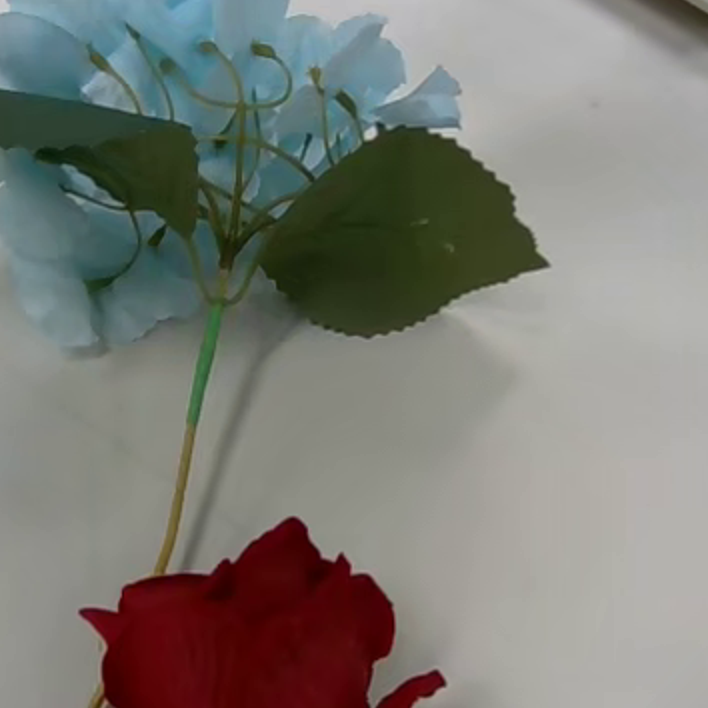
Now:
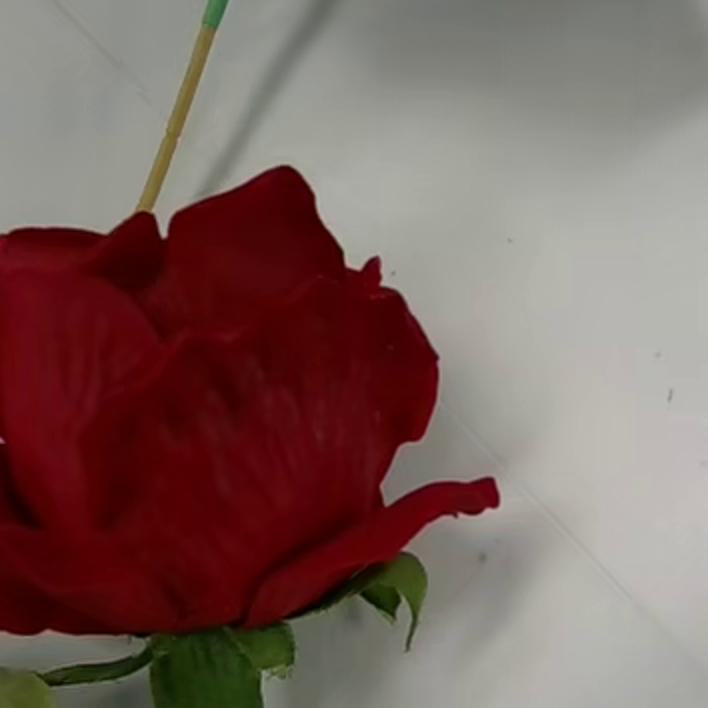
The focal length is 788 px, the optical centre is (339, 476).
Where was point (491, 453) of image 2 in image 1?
[425, 654]
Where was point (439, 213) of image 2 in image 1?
[352, 502]
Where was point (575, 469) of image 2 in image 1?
[482, 652]
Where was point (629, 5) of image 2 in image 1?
[437, 349]
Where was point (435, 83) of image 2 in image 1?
[330, 420]
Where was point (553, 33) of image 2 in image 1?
[395, 375]
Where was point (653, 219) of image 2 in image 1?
[487, 478]
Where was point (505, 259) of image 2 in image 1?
[402, 523]
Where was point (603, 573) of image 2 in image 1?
out of view
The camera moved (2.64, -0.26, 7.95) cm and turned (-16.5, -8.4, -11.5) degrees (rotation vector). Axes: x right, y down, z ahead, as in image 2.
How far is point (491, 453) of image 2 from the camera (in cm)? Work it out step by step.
Match in image 1: (425, 654)
Lens distortion: small
Without the rotation = (425, 654) rotated by (16.5, 8.4, 11.5) degrees = (526, 452)
Parallax in x = 526 − 491 = 35 px
Pixels from centre = 526 − 339 = 187 px
Depth = (focal length × move right − pixels from centre × move ahead) ÷ parallax = (788 × 2.64 − 187 × 7.95) ÷ 35 = (2080.32 − 1486.65) ÷ 35 = 593.67 ÷ 35 = 17.0 cm
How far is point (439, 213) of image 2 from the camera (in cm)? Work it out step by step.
Match in image 1: (352, 502)
Lens distortion: small
Without the rotation = (352, 502) rotated by (16.5, 8.4, 11.5) degrees = (489, 285)
Parallax in y = 285 − 213 = 72 px
Pixels from centre = 285 − 476 = -191 px
Depth = (focal length × move down − pixels from centre × move ahead) ÷ parallax = (788 × (-0.26) − (-191) × 7.95) ÷ 72 = (-204.88 − (-1518.45)) ÷ 72 = 1313.57 ÷ 72 = 18.2 cm
